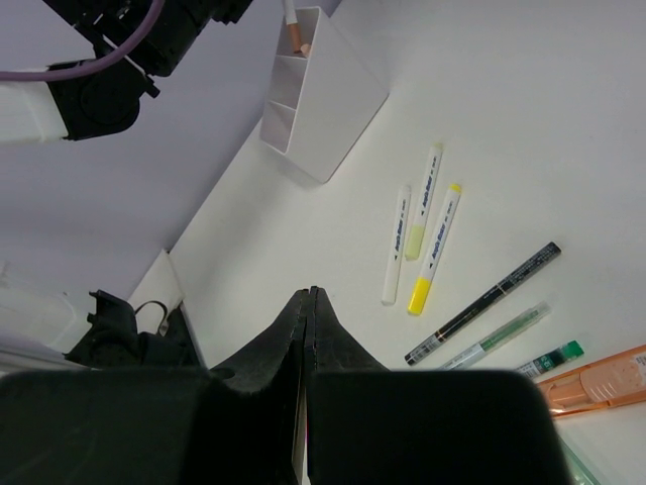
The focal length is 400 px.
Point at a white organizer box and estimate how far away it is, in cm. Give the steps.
Location: (324, 98)
Edge pixels: (273, 146), (347, 43)
Size in pixels = sqrt((347 - 273)**2 + (146 - 43)**2) = 127 px
Actual size ~ 14.8 cm
Depth = focal length * actual size / size in pixels = 400 * 14.8 / 127 = 46.6 cm
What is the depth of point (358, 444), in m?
0.030
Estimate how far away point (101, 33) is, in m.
0.329
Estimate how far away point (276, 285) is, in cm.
48.6
